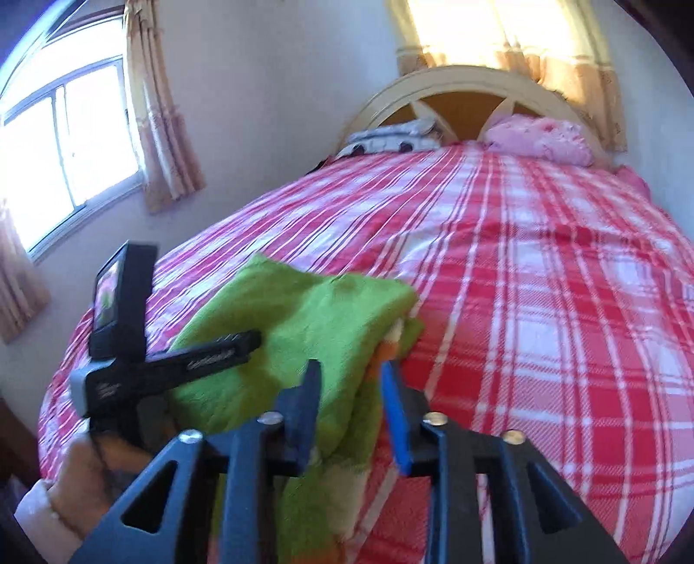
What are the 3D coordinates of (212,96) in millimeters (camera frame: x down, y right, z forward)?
(-1455, -986, 1296)

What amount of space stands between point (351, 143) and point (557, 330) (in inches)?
66.01

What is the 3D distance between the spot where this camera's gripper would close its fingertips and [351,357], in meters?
0.053

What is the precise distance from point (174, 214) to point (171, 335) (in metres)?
1.473

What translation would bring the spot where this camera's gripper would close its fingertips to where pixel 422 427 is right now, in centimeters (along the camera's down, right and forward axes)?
(0.2, 2.1, -5.6)

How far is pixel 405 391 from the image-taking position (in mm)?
93

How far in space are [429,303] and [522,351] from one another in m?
0.110

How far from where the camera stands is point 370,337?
7.68 inches

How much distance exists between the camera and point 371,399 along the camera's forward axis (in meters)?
0.170

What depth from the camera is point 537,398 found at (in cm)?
15.1

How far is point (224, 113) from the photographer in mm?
1434

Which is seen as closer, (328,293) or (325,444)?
(325,444)

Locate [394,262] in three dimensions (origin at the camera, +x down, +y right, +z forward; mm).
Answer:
(-49, 58, 348)

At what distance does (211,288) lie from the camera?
0.398 metres

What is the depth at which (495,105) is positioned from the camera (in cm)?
111.7

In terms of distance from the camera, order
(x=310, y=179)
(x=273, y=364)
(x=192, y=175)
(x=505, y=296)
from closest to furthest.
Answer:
(x=273, y=364)
(x=505, y=296)
(x=310, y=179)
(x=192, y=175)

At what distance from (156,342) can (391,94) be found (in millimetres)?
1931

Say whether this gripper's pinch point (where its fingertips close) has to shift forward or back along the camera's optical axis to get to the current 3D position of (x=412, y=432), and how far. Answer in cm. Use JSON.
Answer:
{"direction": "back", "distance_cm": 5.8}

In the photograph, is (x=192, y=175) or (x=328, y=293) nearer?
(x=328, y=293)

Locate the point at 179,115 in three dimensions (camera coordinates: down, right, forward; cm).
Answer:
(-116.7, -107.9, 111.6)

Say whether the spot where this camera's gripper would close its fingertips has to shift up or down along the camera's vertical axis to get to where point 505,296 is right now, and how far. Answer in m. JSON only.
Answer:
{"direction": "up", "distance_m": 0.040}

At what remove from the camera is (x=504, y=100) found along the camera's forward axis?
1065 millimetres

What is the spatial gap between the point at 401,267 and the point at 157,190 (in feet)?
5.362

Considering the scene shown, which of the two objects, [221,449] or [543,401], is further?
[543,401]

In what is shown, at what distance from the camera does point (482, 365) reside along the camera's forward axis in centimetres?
19.2

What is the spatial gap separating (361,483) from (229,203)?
1.943 meters

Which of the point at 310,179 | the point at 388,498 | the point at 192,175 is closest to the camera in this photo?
the point at 388,498
